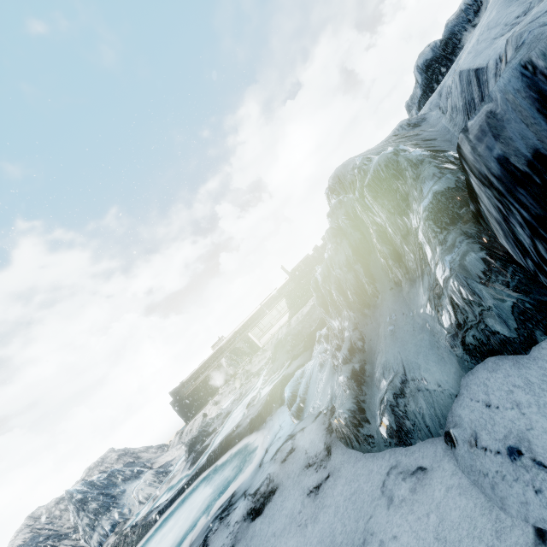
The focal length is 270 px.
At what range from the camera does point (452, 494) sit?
3.46m

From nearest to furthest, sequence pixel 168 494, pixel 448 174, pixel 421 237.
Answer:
1. pixel 448 174
2. pixel 421 237
3. pixel 168 494

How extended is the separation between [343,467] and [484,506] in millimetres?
3079

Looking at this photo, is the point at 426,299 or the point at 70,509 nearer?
the point at 426,299

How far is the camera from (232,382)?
33625mm

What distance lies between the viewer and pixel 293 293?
3931cm

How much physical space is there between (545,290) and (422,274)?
171 centimetres

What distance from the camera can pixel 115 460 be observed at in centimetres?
2978

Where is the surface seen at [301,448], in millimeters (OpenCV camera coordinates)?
(744, 4681, 7324)

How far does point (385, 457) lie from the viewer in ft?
16.2

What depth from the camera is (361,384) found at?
5.71 metres

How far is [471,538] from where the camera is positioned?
2916 millimetres

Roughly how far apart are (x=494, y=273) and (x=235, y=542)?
7841mm

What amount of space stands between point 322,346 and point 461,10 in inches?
683

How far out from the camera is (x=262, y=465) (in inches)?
344

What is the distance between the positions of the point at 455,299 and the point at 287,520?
556 cm

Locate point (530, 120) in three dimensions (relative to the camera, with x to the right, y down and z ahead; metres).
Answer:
(2.51, -1.50, 2.67)

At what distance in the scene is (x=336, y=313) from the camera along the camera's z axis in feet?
23.7

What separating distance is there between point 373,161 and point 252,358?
1292 inches

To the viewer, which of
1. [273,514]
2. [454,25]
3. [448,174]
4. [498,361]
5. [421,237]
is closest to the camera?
[498,361]

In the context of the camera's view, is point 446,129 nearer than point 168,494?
Yes

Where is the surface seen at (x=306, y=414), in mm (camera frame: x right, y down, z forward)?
(1100, 4727, 9141)
